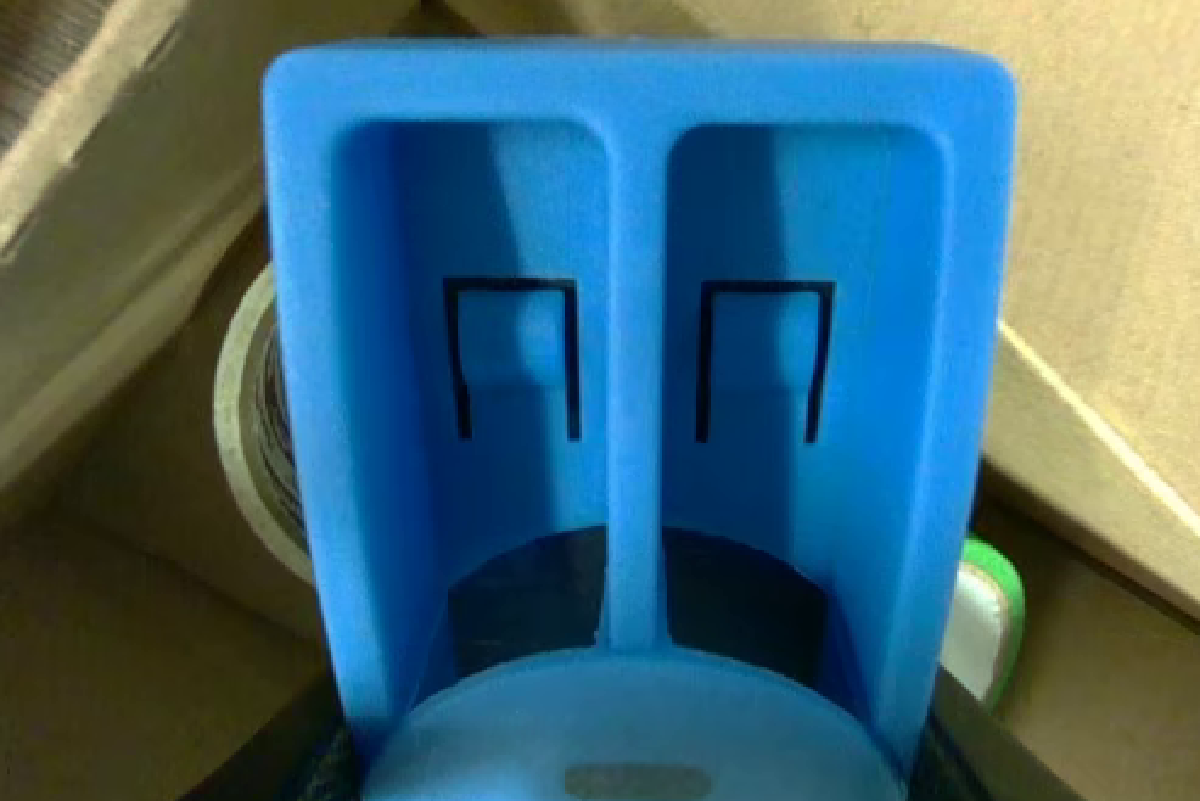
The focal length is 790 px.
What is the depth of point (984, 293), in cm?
5.6
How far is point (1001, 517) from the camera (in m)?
0.199
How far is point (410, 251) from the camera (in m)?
0.065
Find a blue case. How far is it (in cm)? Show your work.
Pixel: (638, 249)
Opposite edges: (293, 426), (982, 426)
Apparent span = 982 − 293 = 689 px
Actual span ≈ 5.1 cm
Distance = focal length × actual span / apparent span = 790 × 5.1 / 689 = 5.8 cm
